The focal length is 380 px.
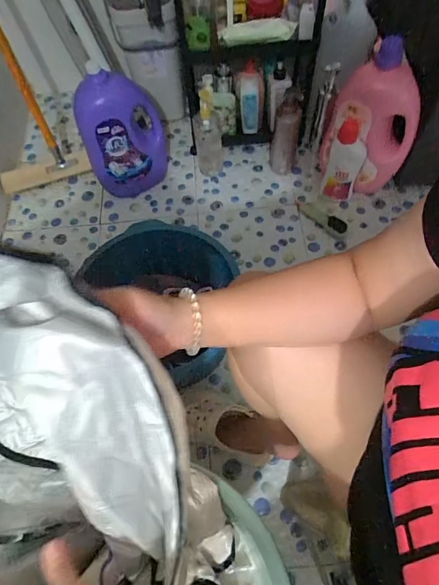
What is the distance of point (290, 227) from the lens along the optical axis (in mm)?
1086

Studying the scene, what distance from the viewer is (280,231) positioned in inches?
42.62

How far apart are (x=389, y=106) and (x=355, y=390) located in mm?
819

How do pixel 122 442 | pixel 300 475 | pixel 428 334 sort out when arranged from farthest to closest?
pixel 300 475 > pixel 122 442 > pixel 428 334

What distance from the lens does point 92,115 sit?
91.6 centimetres

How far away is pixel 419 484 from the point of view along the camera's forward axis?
0.714 feet

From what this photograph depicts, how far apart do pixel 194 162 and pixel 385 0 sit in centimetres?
67.0

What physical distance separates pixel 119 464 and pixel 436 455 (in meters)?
0.24

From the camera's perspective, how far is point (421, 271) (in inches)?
12.14

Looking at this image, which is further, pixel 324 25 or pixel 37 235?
pixel 37 235

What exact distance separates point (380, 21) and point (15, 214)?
1.17 metres

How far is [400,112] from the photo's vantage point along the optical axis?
0.94 meters

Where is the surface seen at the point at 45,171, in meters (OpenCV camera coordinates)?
(-0.524, -0.363, 1.142)

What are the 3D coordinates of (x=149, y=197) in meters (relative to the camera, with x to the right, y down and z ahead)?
(-0.213, -0.287, 1.161)

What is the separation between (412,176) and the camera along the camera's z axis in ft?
3.59

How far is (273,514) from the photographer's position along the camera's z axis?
745mm

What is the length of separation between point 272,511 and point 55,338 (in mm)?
663

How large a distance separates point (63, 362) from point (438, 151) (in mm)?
1145

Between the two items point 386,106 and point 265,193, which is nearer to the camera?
point 386,106

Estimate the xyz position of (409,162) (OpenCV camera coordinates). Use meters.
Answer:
(0.518, -0.354, 1.056)

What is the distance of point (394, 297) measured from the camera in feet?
1.12

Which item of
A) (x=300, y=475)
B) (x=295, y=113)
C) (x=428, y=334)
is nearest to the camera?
(x=428, y=334)

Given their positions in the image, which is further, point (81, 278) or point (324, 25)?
point (324, 25)
